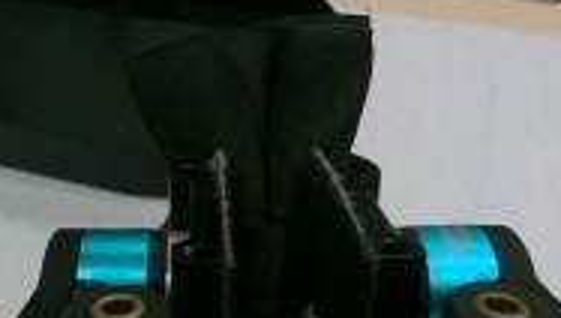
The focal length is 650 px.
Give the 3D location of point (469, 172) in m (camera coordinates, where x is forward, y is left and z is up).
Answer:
(0.288, -0.079, -0.006)

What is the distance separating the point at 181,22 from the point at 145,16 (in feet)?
0.079

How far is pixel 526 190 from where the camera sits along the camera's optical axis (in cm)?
28.0

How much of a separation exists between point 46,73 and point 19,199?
3.76 inches

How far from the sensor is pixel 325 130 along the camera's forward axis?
0.388ft

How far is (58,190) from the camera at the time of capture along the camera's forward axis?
0.280 m

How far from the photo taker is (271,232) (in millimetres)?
108

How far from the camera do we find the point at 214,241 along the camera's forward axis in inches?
3.24

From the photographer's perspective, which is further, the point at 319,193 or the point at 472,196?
the point at 472,196

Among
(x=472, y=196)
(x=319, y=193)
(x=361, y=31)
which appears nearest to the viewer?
(x=319, y=193)

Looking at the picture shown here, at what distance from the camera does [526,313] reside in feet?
0.235

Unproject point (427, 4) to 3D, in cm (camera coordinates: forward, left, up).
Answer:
(42.4, -9.0, 9.6)

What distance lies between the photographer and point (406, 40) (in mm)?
360

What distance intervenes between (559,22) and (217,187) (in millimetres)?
365

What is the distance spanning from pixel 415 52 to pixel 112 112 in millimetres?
160

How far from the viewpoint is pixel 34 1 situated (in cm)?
40.0

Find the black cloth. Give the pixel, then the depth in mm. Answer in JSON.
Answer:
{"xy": [256, 91], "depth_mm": 116}

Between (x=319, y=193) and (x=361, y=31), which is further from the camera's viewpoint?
(x=361, y=31)
